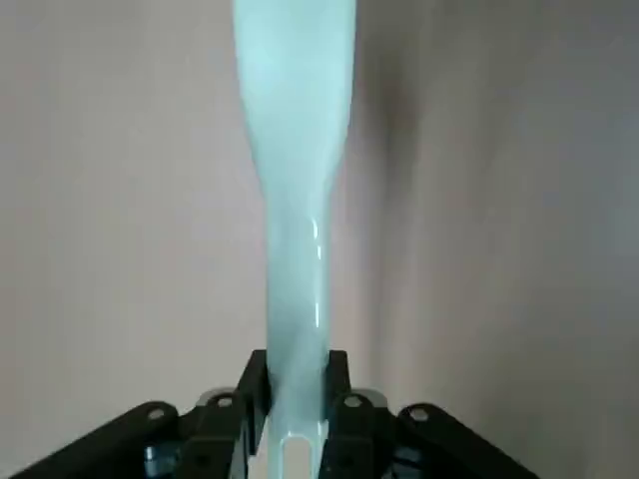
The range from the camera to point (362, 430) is 0.095 m.
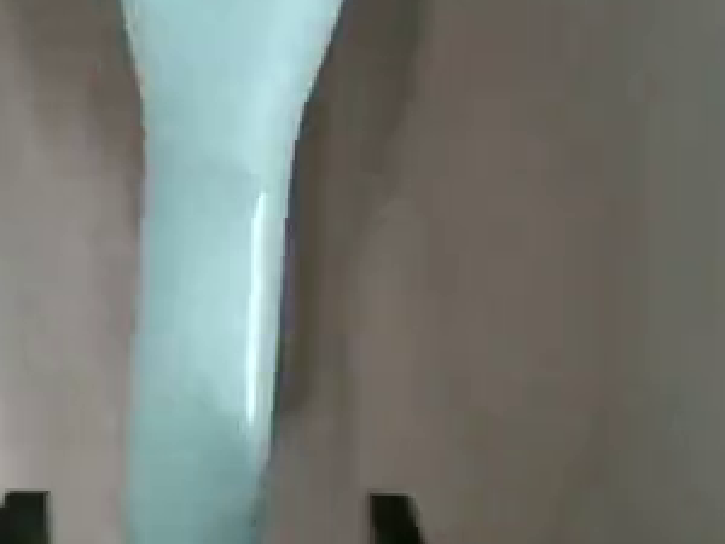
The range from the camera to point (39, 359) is 0.214 m.
